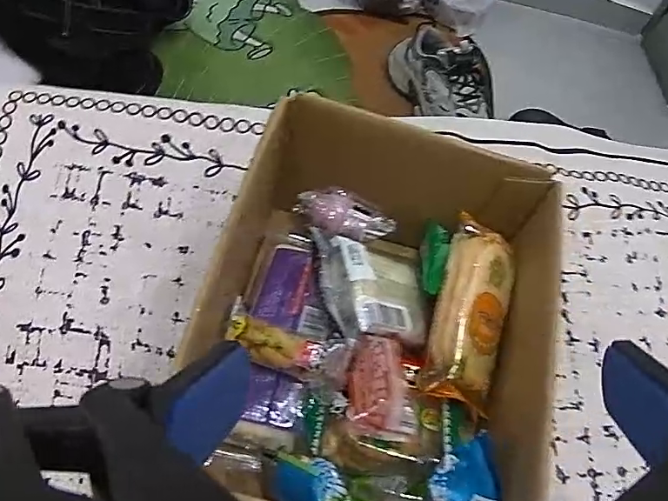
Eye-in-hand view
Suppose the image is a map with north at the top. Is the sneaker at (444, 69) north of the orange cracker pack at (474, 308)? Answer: Yes.
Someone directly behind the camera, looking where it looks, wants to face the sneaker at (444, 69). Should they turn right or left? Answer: Right.
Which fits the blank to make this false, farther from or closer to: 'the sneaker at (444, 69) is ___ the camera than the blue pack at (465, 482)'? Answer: Closer to.
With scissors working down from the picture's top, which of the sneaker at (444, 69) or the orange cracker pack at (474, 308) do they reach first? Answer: The sneaker.
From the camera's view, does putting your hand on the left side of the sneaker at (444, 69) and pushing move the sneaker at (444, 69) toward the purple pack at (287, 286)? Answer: No.
